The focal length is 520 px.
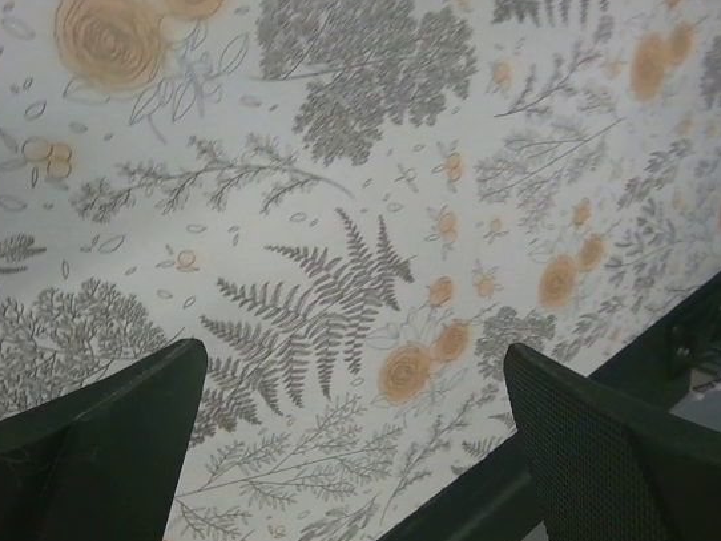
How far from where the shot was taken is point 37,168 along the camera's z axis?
0.199m

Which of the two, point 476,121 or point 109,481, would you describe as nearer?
point 109,481

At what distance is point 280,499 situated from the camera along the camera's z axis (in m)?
0.302

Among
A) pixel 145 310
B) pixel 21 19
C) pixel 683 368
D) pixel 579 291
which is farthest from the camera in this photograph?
pixel 683 368

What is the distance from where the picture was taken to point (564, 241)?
0.387 m

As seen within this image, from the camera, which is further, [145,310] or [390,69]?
[390,69]

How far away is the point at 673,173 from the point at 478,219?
9.00 inches

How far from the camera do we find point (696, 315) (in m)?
0.523

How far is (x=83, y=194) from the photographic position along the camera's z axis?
209mm

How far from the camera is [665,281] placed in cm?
48.4

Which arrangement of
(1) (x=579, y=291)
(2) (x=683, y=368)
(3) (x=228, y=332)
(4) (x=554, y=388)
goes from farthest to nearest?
(2) (x=683, y=368) → (1) (x=579, y=291) → (3) (x=228, y=332) → (4) (x=554, y=388)

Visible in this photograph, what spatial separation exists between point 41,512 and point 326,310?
0.709 feet

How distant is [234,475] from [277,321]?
90 mm

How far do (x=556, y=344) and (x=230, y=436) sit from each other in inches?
10.55

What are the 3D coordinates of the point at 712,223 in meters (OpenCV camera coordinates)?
(0.343, -0.045, 0.508)

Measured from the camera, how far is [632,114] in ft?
1.291

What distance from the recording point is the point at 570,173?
0.370 meters

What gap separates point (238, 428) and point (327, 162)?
0.147 metres

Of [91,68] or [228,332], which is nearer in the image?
[91,68]

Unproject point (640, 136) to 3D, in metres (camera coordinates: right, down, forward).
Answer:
(0.216, -0.103, 0.405)

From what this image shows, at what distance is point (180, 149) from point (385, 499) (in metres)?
0.261

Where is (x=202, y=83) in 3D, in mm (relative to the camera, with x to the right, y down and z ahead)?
(-67, -80, 224)

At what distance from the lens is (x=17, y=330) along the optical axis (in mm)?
208
